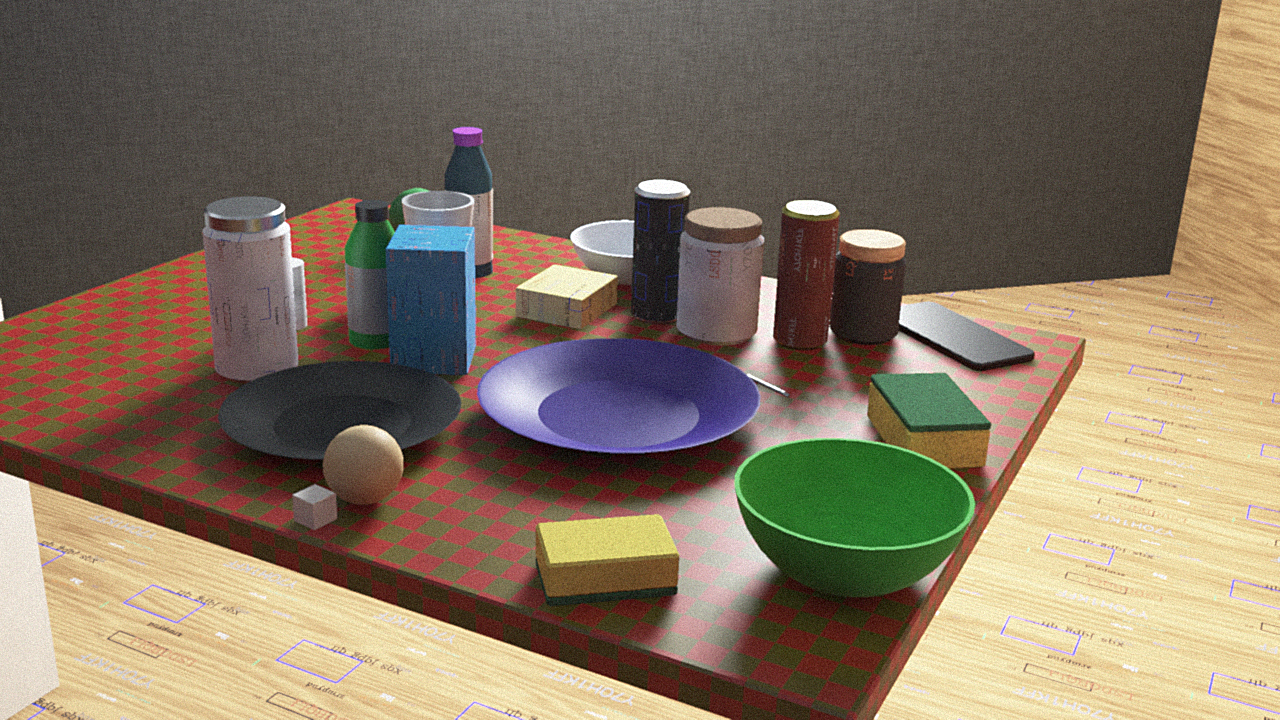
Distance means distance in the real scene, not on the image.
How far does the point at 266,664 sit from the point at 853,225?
2.37 m

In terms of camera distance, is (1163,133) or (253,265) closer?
(253,265)

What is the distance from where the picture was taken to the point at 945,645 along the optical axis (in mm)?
2501

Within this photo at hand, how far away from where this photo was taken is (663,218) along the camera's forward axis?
130.5 cm

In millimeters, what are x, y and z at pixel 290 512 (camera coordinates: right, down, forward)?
(-249, 109, 977)

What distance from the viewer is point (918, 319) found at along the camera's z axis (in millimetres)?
1365

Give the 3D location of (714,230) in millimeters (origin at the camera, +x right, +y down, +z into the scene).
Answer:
(69, -119, 1260)

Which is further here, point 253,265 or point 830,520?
point 253,265

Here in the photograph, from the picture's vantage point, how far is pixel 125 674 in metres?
2.34

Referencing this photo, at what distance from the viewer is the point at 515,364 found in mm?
1191

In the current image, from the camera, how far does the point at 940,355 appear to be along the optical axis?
129.9 cm

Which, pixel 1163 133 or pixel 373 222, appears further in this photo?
pixel 1163 133

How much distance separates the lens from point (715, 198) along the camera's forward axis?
3.96 meters

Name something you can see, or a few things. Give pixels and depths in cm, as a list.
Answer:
- sponge (929, 418): 106.9 cm
- plate (336, 404): 114.1 cm

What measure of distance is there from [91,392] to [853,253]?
689 millimetres

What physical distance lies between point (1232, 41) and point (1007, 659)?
2583mm

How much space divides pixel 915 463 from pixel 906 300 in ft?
11.01

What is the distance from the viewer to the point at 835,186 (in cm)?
406.6
